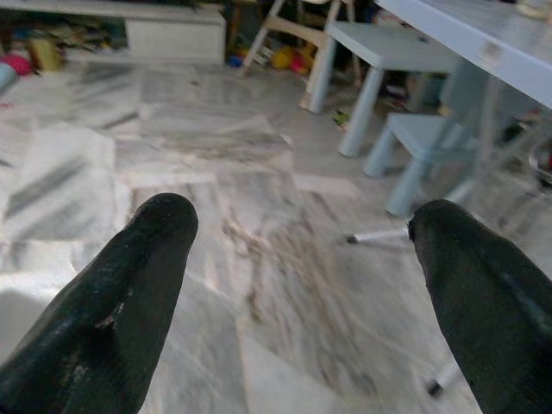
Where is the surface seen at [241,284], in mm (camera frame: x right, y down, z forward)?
(-101, 238, 1032)

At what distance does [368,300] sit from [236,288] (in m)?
0.390

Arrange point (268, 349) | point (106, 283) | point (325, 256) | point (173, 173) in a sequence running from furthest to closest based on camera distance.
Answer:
1. point (173, 173)
2. point (325, 256)
3. point (268, 349)
4. point (106, 283)

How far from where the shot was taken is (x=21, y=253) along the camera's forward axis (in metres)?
1.015

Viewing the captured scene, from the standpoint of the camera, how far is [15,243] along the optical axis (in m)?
1.038

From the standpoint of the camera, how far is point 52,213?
3.760ft

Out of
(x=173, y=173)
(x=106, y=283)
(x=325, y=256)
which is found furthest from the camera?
(x=173, y=173)

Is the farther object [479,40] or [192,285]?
[192,285]

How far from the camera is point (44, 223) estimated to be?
1110 millimetres

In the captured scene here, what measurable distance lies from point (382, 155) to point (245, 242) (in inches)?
27.72

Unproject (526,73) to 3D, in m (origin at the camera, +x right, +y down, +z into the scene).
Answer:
(0.390, -0.201, 0.548)

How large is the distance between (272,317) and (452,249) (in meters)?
0.931

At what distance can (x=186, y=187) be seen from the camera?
133.1 centimetres

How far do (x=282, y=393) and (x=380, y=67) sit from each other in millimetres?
1224

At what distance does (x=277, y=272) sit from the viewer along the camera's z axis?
107.8 centimetres

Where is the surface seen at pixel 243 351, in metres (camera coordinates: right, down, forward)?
(-0.081, 0.374, 0.886)

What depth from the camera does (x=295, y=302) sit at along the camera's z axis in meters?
1.009

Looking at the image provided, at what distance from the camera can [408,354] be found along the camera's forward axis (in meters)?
0.927

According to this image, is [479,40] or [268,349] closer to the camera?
[479,40]

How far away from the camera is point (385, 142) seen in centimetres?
143.1

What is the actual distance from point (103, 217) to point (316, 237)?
71.1cm

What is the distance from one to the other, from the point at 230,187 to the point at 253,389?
74.3cm

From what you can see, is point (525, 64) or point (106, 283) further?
point (525, 64)
